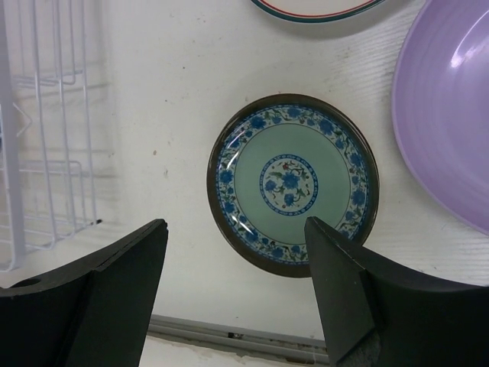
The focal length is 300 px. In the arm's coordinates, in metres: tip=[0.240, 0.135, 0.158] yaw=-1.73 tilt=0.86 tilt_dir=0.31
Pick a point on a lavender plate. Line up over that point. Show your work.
Lavender plate: at (451, 107)
Spot straight below the gripper: (306, 190)
Gap right in the picture ≈ 0.099 m
Gap up in the picture ≈ 0.064 m
Picture right, in the arm's axes = (cos(yaw), sin(yaw)) = (cos(-1.73), sin(-1.73)) = (-0.159, -0.987)
Picture up, in the arm's axes = (-sin(yaw), cos(yaw)) = (0.987, -0.159)
Move = gap right × picture right + gap up × picture up = 0.099 × (-0.159, -0.987) + 0.064 × (0.987, -0.159) = (0.047, -0.108) m
Goal = tip + move = (0.240, 0.135) + (0.047, -0.108) = (0.287, 0.027) m
Distance to move = √(0.047² + (-0.108)²) = 0.118 m
Already lined up (within 0.02 m)? 0.118 ≥ 0.02, so no
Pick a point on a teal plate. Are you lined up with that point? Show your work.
Teal plate: at (293, 183)
Spot straight below the gripper: (306, 190)
Gap right in the picture ≈ -0.012 m
Gap up in the picture ≈ 0.005 m
Picture right, in the arm's axes = (cos(yaw), sin(yaw)) = (cos(-1.73), sin(-1.73)) = (-0.159, -0.987)
Picture up, in the arm's axes = (-sin(yaw), cos(yaw)) = (0.987, -0.159)
Move = gap right × picture right + gap up × picture up = -0.012 × (-0.159, -0.987) + 0.005 × (0.987, -0.159) = (0.007, 0.011) m
Goal = tip + move = (0.240, 0.135) + (0.007, 0.011) = (0.247, 0.146) m
Distance to move = √(0.007² + 0.011²) = 0.013 m
Lined up (within 0.02 m)? 0.013 < 0.02, so yes
